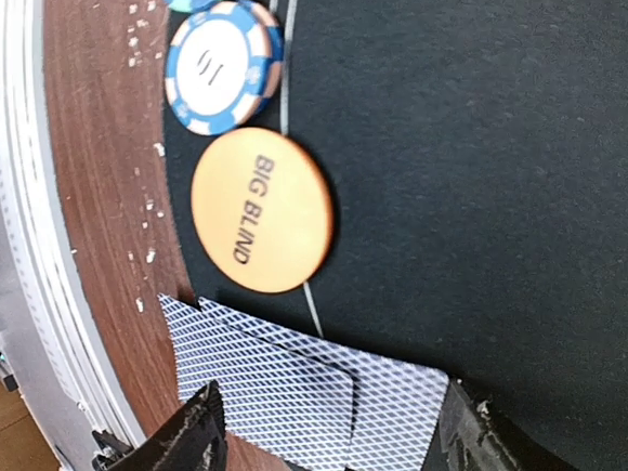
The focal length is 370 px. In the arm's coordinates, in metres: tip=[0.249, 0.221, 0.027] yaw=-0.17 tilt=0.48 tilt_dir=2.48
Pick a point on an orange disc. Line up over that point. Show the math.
Orange disc: pixel (261, 195)
Going straight down, the gripper lands at: (350, 384)
Gap right in the picture ~ -0.027 m
Gap up in the picture ~ 0.055 m
Picture right, in the arm's axes = (cos(yaw), sin(yaw)) = (cos(-0.17), sin(-0.17)) = (0.986, -0.169)
Picture up, in the arm's axes = (-sin(yaw), cos(yaw)) = (0.169, 0.986)
Move = gap right * picture right + gap up * picture up = -0.027 * (0.986, -0.169) + 0.055 * (0.169, 0.986) = (-0.017, 0.059) m
Target = tip + move = (0.249, 0.221) + (-0.017, 0.059) = (0.232, 0.280) m
Distance to move = sqrt((-0.017)**2 + 0.059**2) = 0.061 m
Lined up before the move (within 0.02 m)? 0.061 >= 0.02, so no
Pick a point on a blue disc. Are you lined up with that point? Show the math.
Blue disc: pixel (220, 51)
Going straight down, the gripper lands at: (350, 384)
Gap right in the picture ~ -0.037 m
Gap up in the picture ~ 0.097 m
Picture right, in the arm's axes = (cos(yaw), sin(yaw)) = (cos(-0.17), sin(-0.17)) = (0.986, -0.169)
Picture up, in the arm's axes = (-sin(yaw), cos(yaw)) = (0.169, 0.986)
Move = gap right * picture right + gap up * picture up = -0.037 * (0.986, -0.169) + 0.097 * (0.169, 0.986) = (-0.020, 0.102) m
Target = tip + move = (0.249, 0.221) + (-0.020, 0.102) = (0.229, 0.323) m
Distance to move = sqrt((-0.020)**2 + 0.102**2) = 0.104 m
Lined up (within 0.02 m)? 0.104 >= 0.02, so no
